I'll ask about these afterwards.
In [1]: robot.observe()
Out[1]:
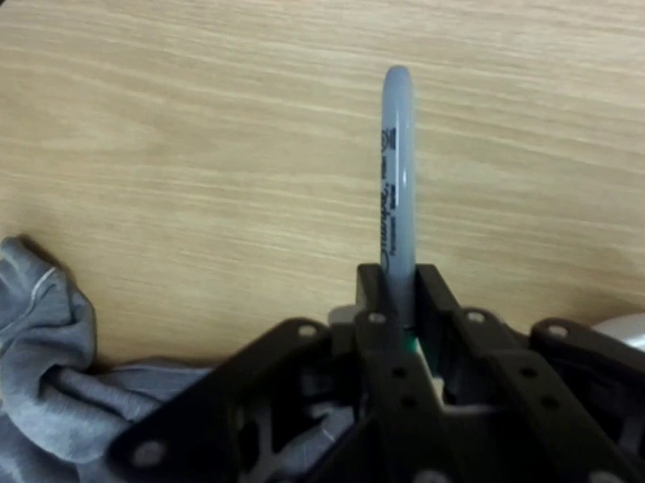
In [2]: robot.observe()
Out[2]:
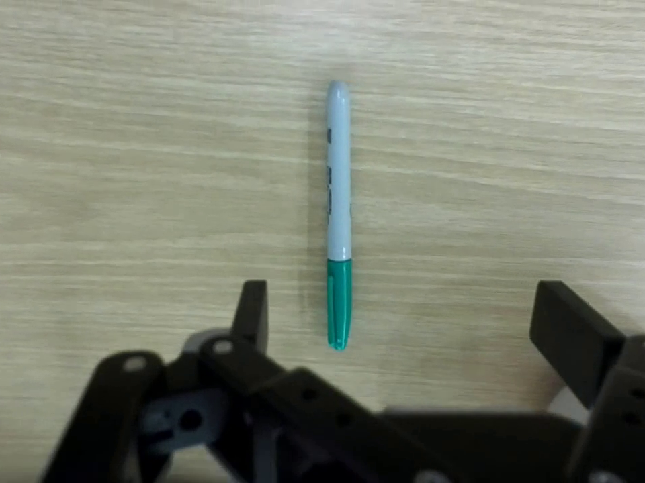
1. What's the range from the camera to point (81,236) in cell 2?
25.6 centimeters
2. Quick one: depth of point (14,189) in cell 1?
37.3 centimeters
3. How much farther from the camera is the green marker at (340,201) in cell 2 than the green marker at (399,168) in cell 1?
7.6 centimeters
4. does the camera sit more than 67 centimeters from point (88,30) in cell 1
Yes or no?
No
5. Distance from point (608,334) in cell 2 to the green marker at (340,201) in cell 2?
13.8 centimeters
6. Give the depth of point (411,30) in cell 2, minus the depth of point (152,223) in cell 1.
-12.9 centimeters
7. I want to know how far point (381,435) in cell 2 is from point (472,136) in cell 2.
19.1 centimeters
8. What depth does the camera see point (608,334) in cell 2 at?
12.8 centimeters
